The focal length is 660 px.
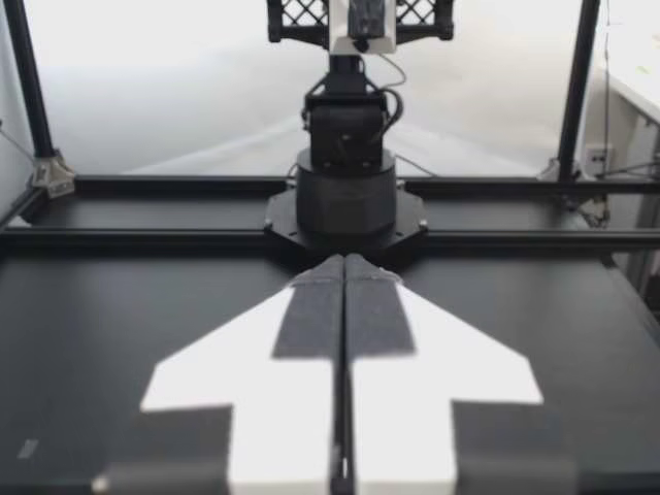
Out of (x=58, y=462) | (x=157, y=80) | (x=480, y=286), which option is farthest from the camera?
(x=157, y=80)

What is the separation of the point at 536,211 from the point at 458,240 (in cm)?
15.4

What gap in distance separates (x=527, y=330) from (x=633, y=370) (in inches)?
4.03

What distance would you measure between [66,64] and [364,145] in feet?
1.678

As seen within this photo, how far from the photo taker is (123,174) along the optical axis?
951 mm

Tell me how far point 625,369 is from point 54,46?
33.50 inches

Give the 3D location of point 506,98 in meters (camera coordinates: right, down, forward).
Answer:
(0.229, -0.214, 0.966)

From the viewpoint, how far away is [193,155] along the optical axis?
103.0 centimetres

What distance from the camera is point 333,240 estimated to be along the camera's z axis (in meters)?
0.744

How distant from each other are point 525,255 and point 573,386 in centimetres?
23.2

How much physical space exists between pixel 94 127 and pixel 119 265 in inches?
13.27

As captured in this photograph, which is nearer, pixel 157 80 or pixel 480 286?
pixel 480 286

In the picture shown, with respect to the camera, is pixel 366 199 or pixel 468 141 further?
pixel 468 141

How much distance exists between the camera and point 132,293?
0.705 meters

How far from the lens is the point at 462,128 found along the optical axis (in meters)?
0.993

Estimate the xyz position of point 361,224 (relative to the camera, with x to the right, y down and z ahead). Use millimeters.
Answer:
(12, -23, 750)

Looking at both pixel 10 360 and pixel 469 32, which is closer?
pixel 10 360

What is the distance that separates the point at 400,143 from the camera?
1014 mm

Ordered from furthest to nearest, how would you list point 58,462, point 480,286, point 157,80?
point 157,80 → point 480,286 → point 58,462

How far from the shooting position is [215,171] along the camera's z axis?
41.17 inches

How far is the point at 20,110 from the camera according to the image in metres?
0.888

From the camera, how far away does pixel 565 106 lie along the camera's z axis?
903mm

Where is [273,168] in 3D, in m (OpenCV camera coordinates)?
(-0.122, -0.121, 1.051)
